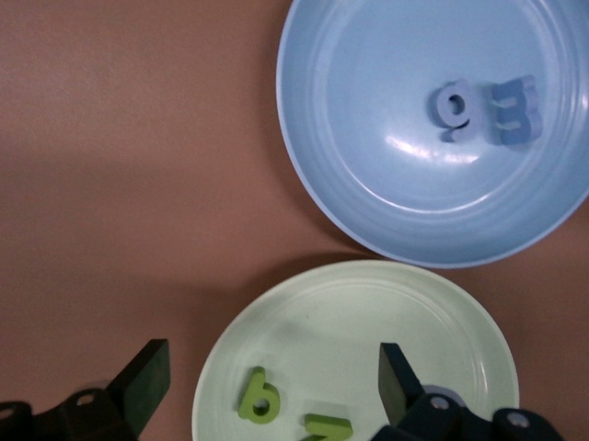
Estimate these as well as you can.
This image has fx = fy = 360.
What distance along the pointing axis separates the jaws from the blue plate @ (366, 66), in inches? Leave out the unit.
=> 2.2
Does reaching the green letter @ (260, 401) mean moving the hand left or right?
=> left
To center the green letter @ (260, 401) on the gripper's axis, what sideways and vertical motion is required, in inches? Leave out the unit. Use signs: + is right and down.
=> -0.5, 2.3
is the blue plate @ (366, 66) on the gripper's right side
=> Yes
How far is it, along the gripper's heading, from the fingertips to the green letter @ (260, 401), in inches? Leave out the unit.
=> 2.3
